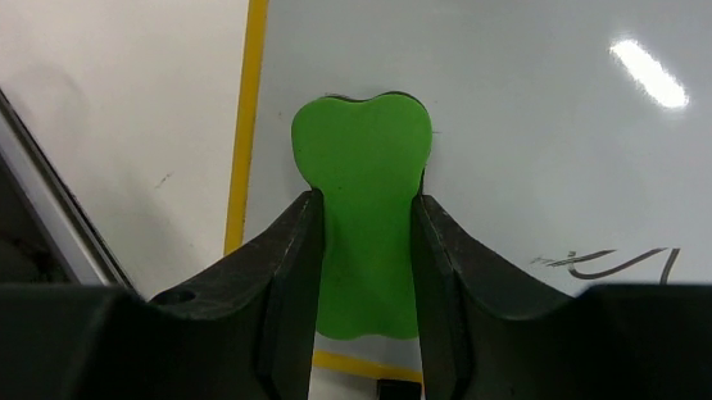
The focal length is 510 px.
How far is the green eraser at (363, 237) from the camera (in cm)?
14.5
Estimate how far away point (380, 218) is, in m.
0.142
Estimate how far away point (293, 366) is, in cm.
8.9
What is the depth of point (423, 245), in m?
0.105
